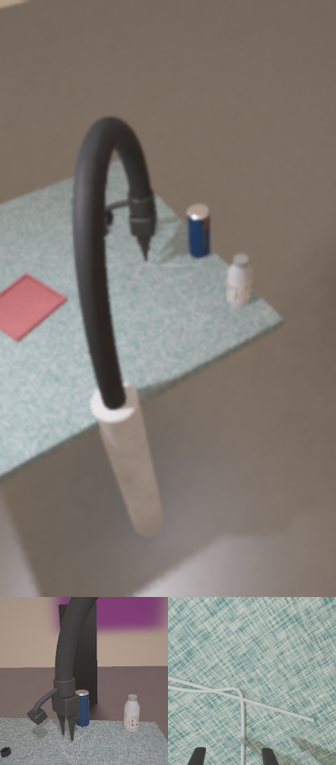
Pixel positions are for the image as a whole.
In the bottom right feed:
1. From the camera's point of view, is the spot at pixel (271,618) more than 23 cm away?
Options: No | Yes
No
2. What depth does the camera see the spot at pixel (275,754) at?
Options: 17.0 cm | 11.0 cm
17.0 cm
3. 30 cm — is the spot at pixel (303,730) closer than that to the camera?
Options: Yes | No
Yes
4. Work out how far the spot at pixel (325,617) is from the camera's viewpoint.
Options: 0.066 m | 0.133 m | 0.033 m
0.133 m
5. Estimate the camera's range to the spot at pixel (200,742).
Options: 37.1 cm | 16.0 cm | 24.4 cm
16.0 cm
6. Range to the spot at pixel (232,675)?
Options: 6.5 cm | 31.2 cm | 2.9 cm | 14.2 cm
14.2 cm
